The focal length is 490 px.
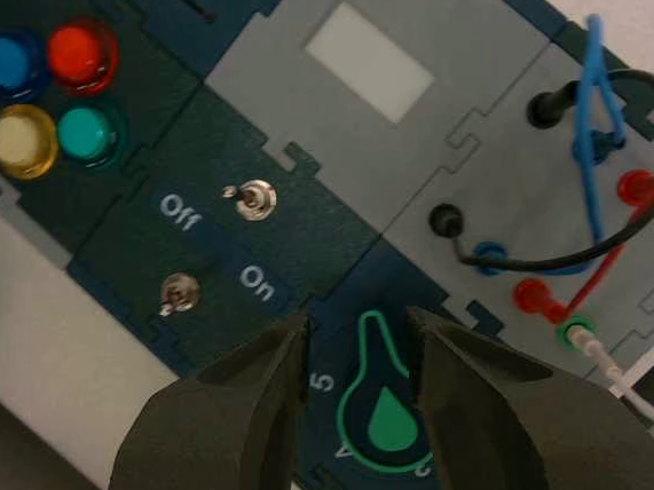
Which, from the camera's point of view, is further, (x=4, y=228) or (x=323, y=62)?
(x=4, y=228)

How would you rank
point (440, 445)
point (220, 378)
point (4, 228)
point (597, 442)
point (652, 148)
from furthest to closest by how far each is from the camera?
point (4, 228) > point (652, 148) > point (440, 445) > point (220, 378) > point (597, 442)

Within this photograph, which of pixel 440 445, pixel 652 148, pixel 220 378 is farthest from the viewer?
pixel 652 148

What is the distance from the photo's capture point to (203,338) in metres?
0.217

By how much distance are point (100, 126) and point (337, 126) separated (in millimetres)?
101

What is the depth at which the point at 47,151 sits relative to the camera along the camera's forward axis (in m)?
0.216

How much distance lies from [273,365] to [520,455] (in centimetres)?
4.7

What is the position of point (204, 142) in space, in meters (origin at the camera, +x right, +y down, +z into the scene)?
(-0.052, -0.044, 0.208)

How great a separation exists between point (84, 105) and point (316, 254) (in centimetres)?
12.0

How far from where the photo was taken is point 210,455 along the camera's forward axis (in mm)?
70

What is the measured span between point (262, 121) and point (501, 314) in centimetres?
12.6

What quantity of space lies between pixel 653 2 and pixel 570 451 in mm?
276

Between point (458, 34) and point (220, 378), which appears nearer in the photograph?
point (220, 378)

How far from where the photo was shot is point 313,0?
19.6 cm

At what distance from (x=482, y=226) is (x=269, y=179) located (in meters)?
0.089

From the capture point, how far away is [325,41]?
0.646 ft

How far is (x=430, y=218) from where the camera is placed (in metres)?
0.195

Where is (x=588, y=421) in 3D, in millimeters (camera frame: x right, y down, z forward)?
(39, 27, 73)

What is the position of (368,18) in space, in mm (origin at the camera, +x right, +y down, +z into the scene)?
(17, -91, 194)

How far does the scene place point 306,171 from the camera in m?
0.203

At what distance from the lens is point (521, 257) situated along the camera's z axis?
193mm

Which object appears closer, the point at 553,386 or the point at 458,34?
the point at 553,386

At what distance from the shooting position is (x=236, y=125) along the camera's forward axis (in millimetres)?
205
